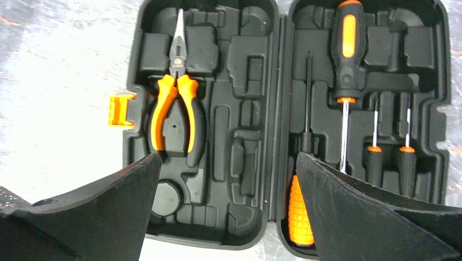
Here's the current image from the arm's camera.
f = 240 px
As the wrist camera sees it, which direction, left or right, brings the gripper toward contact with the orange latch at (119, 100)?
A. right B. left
B

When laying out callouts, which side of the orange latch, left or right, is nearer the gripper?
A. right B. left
A

